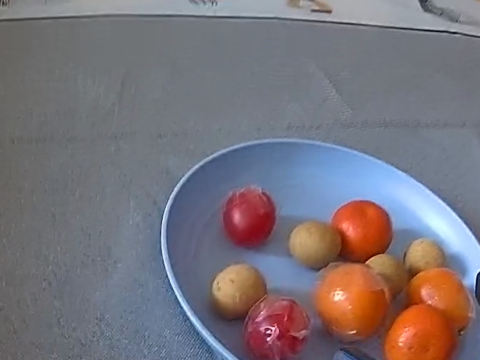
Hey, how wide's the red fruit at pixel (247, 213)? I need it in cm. 3.0
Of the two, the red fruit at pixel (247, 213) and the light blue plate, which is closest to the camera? red fruit
